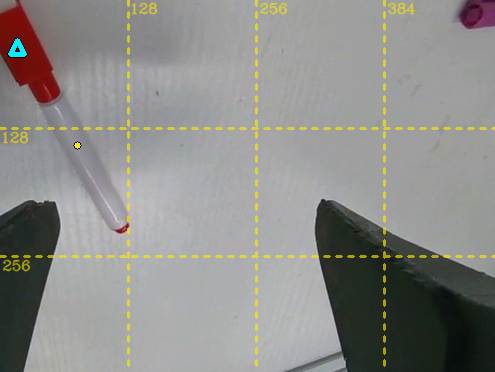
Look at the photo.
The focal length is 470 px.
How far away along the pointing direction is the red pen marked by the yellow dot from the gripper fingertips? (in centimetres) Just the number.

3.1

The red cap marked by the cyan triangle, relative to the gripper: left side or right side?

left

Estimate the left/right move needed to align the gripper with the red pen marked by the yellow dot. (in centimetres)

left by 4.0

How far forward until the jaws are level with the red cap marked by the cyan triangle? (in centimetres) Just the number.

3.0

